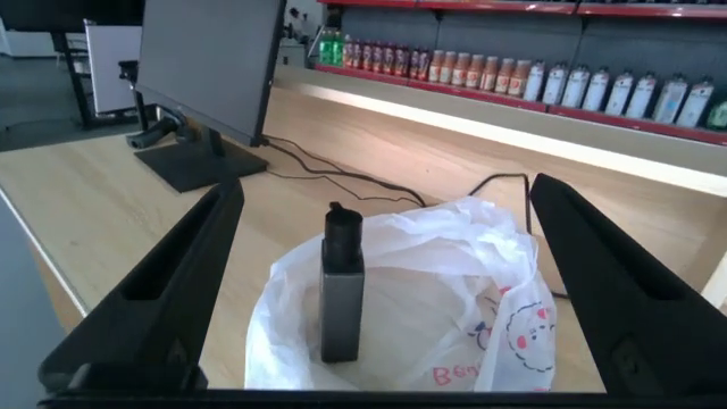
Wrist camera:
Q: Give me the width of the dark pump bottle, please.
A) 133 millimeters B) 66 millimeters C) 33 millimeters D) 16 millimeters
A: C
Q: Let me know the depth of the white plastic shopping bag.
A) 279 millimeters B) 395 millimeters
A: B
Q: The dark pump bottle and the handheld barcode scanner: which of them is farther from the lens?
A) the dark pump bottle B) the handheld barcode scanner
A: B
